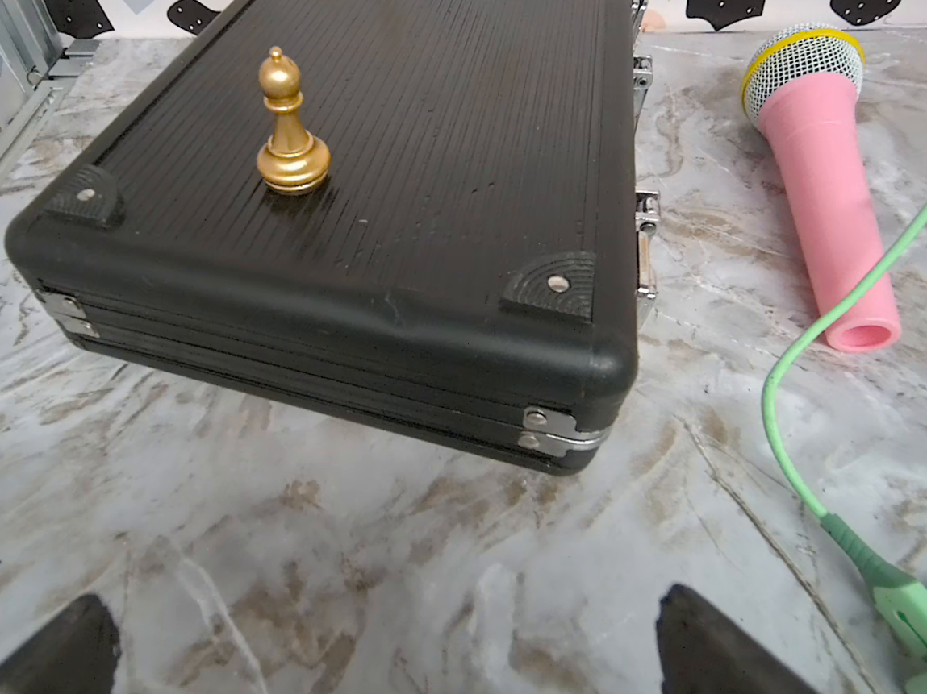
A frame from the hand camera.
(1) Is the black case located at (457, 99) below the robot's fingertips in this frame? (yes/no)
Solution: No.
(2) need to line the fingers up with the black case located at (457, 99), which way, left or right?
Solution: Confirmed: right.
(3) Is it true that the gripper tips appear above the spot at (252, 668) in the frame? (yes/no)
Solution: Yes.
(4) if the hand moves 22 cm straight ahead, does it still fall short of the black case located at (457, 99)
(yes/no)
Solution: no
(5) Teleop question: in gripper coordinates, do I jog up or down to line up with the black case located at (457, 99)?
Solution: The gripper should go up.
